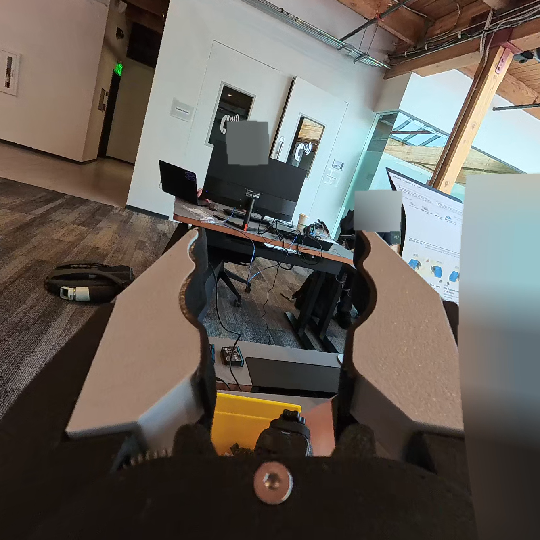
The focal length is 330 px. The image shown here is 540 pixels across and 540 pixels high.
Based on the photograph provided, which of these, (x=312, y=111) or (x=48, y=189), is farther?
(x=312, y=111)

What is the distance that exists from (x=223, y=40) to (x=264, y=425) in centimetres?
466.0

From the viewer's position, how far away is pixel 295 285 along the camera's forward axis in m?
3.637

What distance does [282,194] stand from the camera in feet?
6.086

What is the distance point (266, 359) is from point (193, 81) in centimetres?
427.1

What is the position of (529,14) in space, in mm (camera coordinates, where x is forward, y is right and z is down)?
(2573, 2208, -2180)

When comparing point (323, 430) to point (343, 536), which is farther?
point (323, 430)

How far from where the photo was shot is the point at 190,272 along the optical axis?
10.4 cm

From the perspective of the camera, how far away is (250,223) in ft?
6.571

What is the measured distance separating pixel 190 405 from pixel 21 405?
33mm

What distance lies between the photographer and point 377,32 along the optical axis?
4.296 m

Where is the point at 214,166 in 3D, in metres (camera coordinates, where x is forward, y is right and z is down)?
(1.789, -0.304, -0.581)

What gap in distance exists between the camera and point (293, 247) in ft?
6.197

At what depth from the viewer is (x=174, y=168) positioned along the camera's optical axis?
1.983m

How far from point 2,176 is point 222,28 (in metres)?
3.231

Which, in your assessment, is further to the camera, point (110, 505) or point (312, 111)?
point (312, 111)

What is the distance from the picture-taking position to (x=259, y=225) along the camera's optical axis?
204.0cm
